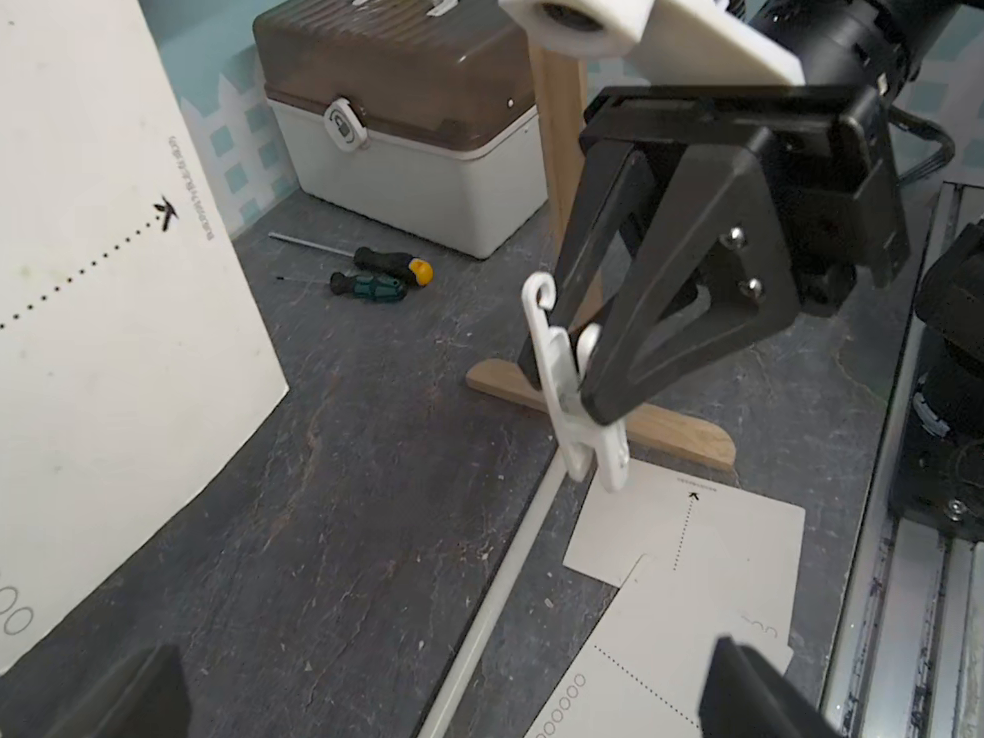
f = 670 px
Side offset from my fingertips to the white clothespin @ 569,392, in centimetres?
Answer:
right 3.8 centimetres
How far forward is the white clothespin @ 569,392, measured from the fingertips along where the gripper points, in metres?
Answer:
~0.099 metres
